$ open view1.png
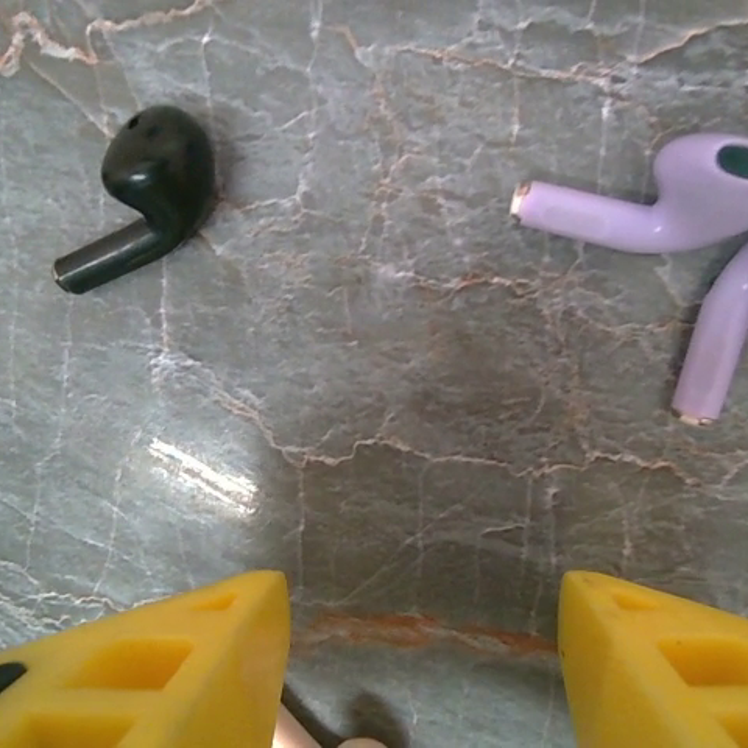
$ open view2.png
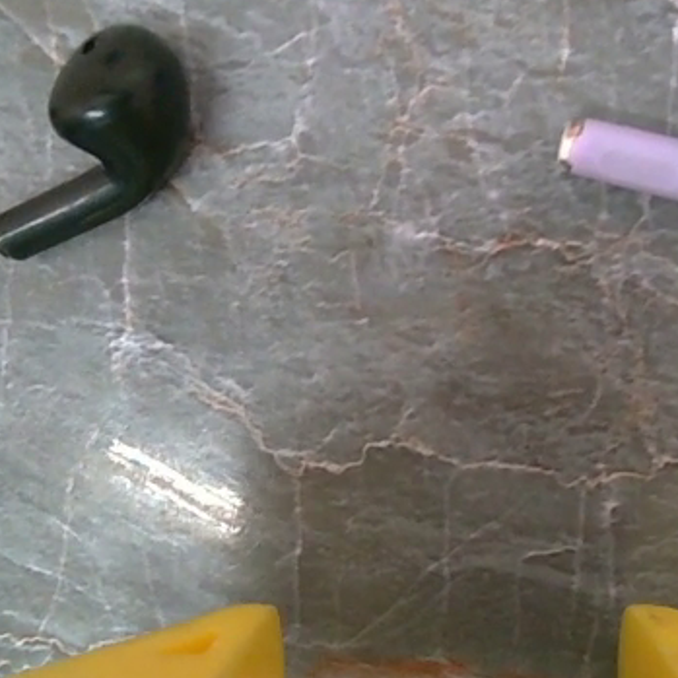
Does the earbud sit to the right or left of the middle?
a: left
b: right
a

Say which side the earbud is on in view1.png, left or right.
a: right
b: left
b

